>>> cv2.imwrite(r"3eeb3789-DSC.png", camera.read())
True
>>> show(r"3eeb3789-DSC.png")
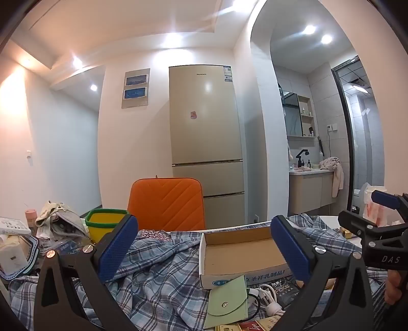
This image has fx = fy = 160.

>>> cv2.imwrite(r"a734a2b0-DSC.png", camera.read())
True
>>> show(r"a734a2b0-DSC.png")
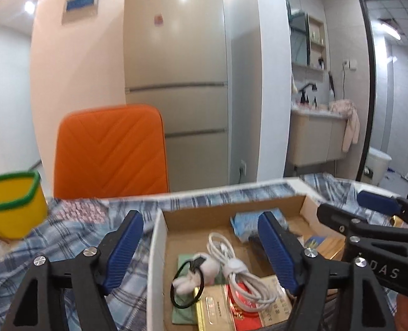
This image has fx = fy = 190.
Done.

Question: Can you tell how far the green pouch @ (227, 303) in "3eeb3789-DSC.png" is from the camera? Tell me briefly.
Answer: The camera is 16 centimeters from the green pouch @ (227, 303) in "3eeb3789-DSC.png".

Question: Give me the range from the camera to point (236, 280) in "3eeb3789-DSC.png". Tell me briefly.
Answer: 21 centimeters.

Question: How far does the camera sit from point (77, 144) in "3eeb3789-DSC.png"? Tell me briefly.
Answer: I'd say 234 centimeters.

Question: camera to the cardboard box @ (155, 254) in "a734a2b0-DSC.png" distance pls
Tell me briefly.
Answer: It's roughly 19 centimeters from the lens.

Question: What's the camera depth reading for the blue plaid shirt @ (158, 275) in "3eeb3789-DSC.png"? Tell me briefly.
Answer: About 27 centimeters.

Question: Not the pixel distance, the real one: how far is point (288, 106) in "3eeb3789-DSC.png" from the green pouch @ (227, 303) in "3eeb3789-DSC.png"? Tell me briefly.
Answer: Approximately 211 centimeters.

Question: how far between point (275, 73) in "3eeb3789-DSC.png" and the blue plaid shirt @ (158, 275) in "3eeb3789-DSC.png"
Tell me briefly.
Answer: My estimate is 238 centimeters.

